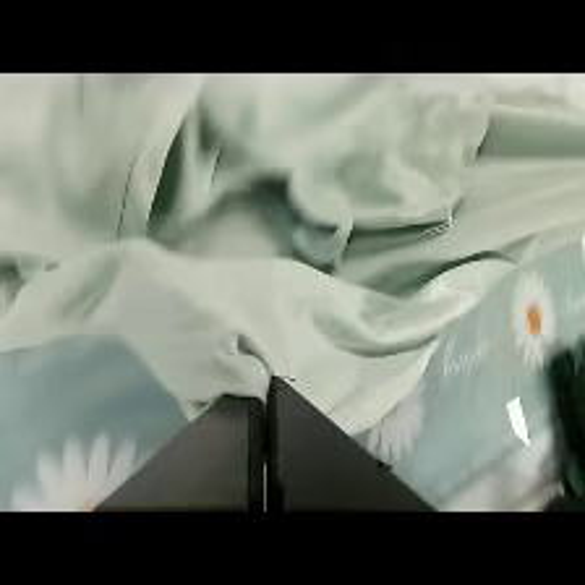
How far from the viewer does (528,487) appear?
73.8 cm

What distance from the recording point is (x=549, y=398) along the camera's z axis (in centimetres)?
79.8

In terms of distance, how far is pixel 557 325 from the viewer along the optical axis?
83.0cm

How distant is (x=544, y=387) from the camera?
2.601ft

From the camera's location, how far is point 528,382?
770 millimetres
